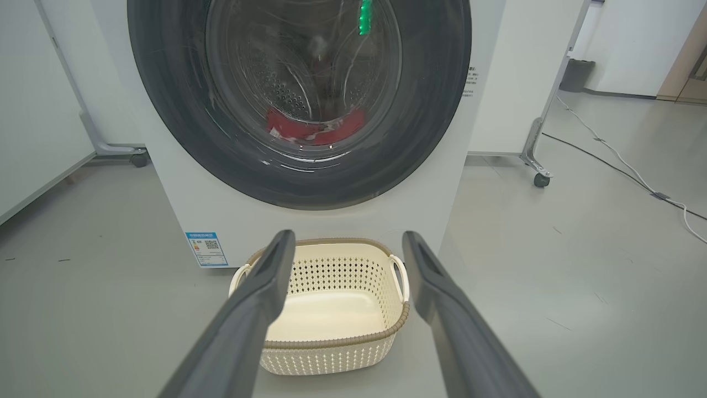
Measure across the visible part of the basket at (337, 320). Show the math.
Real span ≈ 24.3 cm
Edges: (320, 373), (365, 239)
Span in pixels = √((365 - 320)² + (373 - 239)²) = 141 px
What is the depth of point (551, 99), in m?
1.009
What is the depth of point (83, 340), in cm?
47.7
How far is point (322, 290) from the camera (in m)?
0.578
